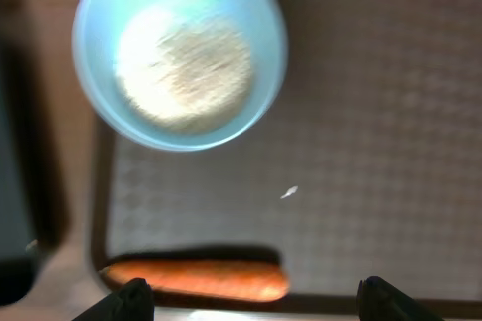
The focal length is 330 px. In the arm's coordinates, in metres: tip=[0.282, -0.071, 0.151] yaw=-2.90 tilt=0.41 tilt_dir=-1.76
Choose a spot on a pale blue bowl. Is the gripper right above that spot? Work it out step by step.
Pale blue bowl: pixel (103, 15)
Where the gripper would land: (215, 207)
Offset right in the image ≈ -0.069 m
Offset up in the image ≈ 0.123 m
Image right, in the arm's axes = (cos(yaw), sin(yaw)) = (cos(-2.90), sin(-2.90)) = (-0.971, -0.239)
Image up, in the arm's axes = (-sin(yaw), cos(yaw)) = (0.239, -0.971)
Move = offset right × image right + offset up × image up = -0.069 × (-0.971, -0.239) + 0.123 × (0.239, -0.971) = (0.096, -0.103) m
Target = tip + move = (0.282, -0.071) + (0.096, -0.103) = (0.378, -0.174) m
Length of the move = √(0.096² + (-0.103)²) = 0.141 m
Lined up (within 0.02 m)? 0.141 ≥ 0.02, so no
